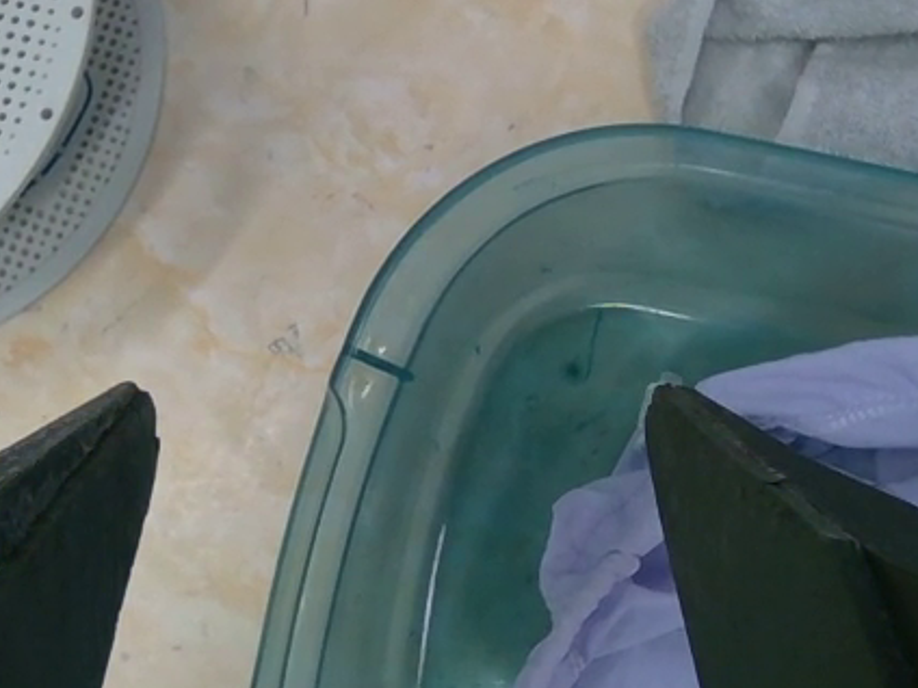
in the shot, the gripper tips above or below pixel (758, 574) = above
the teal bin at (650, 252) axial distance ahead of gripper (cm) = 11.4
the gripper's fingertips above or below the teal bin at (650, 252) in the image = below
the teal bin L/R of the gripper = right
